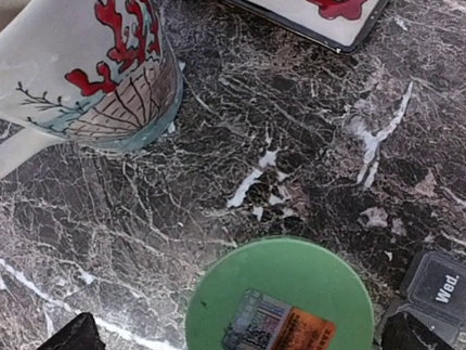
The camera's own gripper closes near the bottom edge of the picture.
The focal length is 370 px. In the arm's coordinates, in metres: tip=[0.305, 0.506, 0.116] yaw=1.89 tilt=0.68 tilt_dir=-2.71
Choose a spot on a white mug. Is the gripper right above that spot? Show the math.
White mug: pixel (34, 31)
Where the gripper would land: (243, 337)
Error right in the picture ≈ -0.050 m
Error up in the picture ≈ 0.077 m
Picture right, in the arm's axes = (cos(yaw), sin(yaw)) = (cos(1.89), sin(1.89)) = (-0.314, 0.949)
Picture up, in the arm's axes = (-sin(yaw), cos(yaw)) = (-0.949, -0.314)
Move = error right * picture right + error up * picture up = -0.050 * (-0.314, 0.949) + 0.077 * (-0.949, -0.314) = (-0.057, -0.072) m
Goal = tip + move = (0.305, 0.506) + (-0.057, -0.072) = (0.248, 0.434) m
Distance to move = sqrt((-0.057)^2 + (-0.072)^2) = 0.092 m
Lined up (within 0.02 m)? 0.092 >= 0.02, so no
